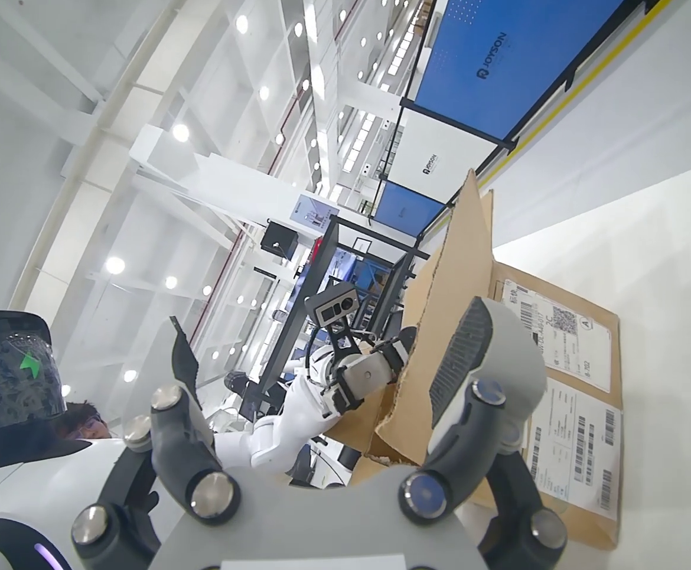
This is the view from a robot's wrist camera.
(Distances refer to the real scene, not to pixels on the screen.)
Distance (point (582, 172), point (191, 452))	83.8 inches.
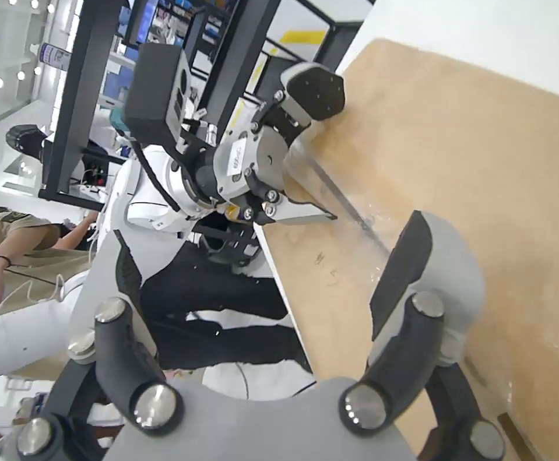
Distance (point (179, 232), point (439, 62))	13.9 inches.
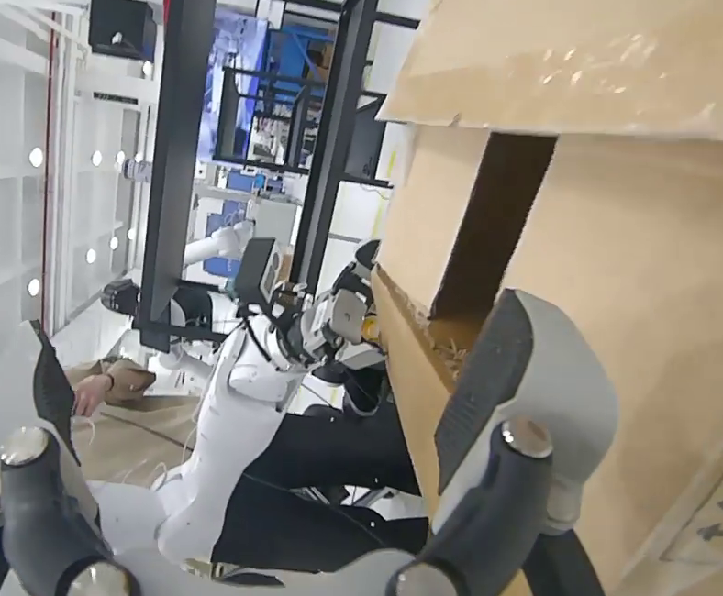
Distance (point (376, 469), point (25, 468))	37.6 inches.
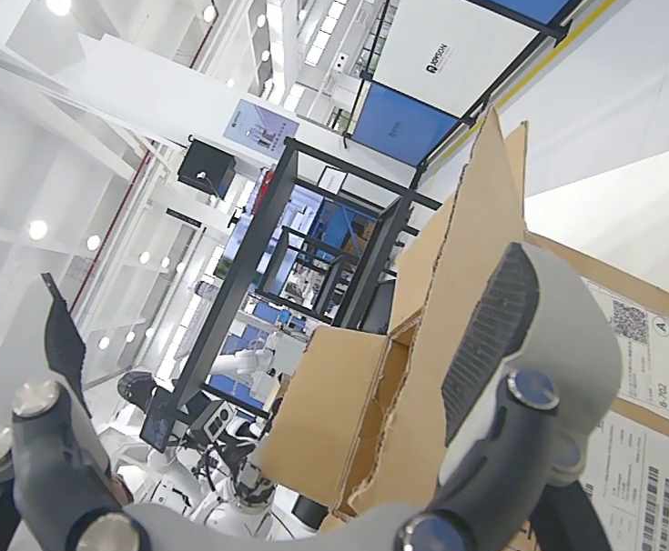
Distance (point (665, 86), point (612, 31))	32.2 inches.
